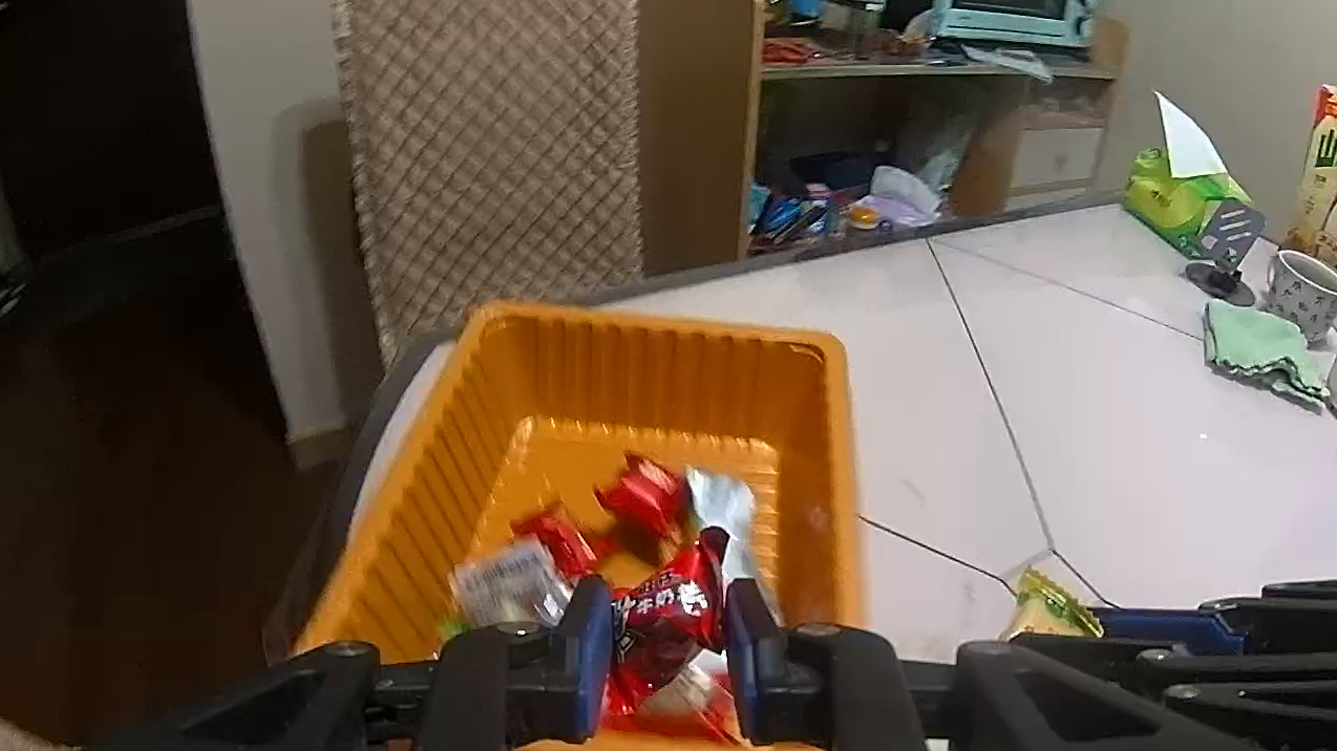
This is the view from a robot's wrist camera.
- Towing the yellow snack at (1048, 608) and the red candy at (646, 494) away from the lens together, is the red candy at (646, 494) the trailing one?
= no
- Suppose a robot must pull the yellow snack, not push it, so it ends up further off-centre in the image. Which side of the yellow snack should the gripper hold, right or left?
= right
- Seen from the camera, does reaching the yellow snack from its right put the hand between the red candy at (646, 494) and the yellow snack?
= no
- With depth measured from the camera, does `depth(the red candy at (646, 494)) > depth(the yellow snack)` hold?
= yes
